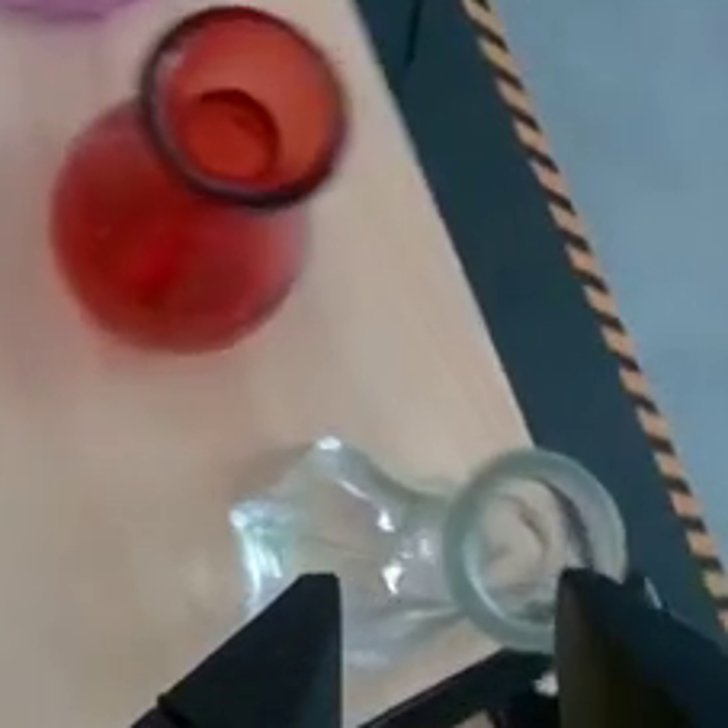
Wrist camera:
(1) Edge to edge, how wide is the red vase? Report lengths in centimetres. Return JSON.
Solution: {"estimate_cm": 6}
